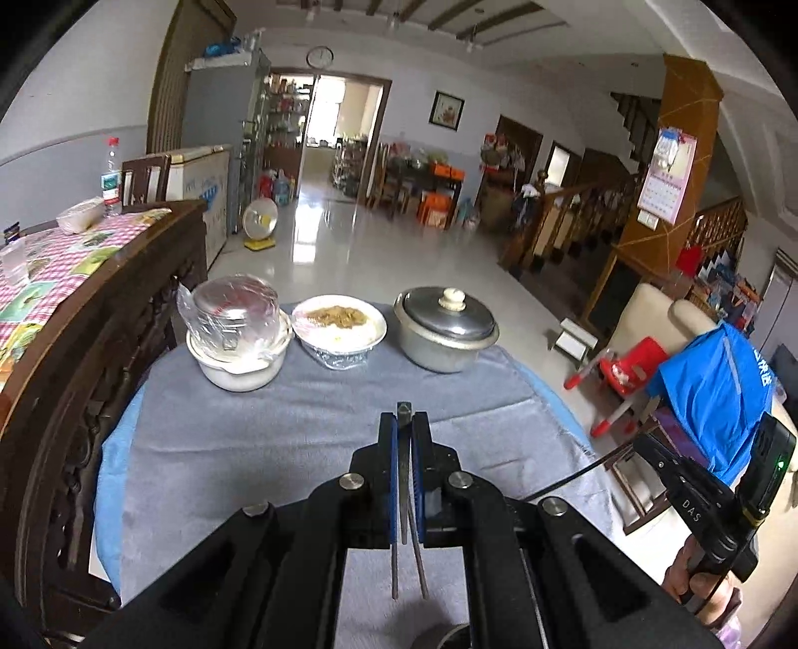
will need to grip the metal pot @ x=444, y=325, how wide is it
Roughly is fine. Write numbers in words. twenty centimetres
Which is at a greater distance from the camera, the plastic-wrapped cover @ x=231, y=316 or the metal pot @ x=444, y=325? the metal pot
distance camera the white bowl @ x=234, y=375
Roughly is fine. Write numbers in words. forty-one centimetres
